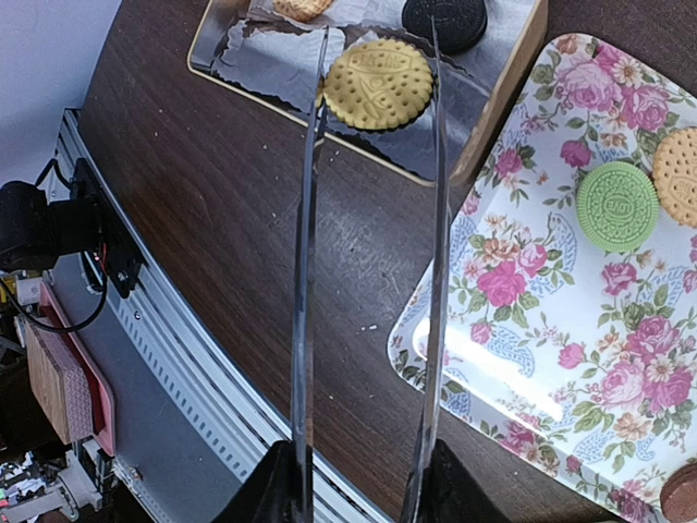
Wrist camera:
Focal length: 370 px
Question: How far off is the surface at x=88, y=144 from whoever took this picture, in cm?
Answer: about 38 centimeters

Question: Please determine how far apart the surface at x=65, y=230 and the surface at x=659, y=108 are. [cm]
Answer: about 50 centimeters

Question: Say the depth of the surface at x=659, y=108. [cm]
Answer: about 13 centimeters

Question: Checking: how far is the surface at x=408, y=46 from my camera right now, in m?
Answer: about 0.15 meters

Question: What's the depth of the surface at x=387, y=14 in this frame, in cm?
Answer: about 18 centimeters

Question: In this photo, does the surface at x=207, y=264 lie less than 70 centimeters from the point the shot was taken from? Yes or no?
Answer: yes

